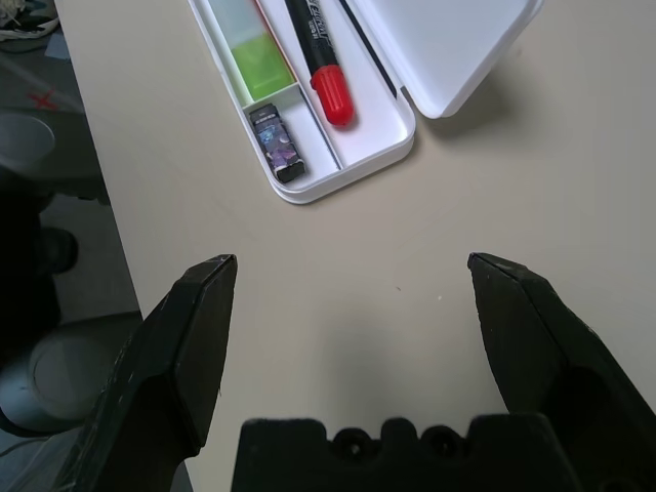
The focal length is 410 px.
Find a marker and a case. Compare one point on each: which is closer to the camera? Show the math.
Marker: at (329, 82), depth ≈ 22.0 cm
Case: at (436, 48), depth ≈ 19.0 cm
Comparison: 19.0 < 22.0
Answer: case
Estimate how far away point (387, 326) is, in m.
0.198
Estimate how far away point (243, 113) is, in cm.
22.6
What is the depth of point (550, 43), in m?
0.222
